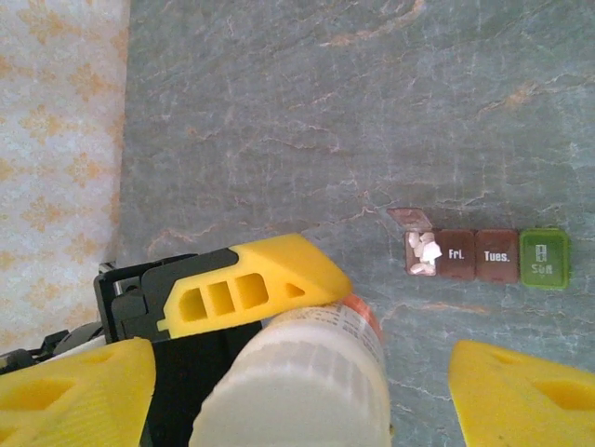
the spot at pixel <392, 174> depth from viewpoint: 32.9 cm
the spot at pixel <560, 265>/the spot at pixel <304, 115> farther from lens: The spot at pixel <304, 115>
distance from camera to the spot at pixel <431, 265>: 29.6 cm
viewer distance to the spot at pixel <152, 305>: 13.0 cm
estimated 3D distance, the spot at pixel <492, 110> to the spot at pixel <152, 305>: 27.4 cm
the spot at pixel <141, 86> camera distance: 54.1 cm
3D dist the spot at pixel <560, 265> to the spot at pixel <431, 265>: 8.7 cm
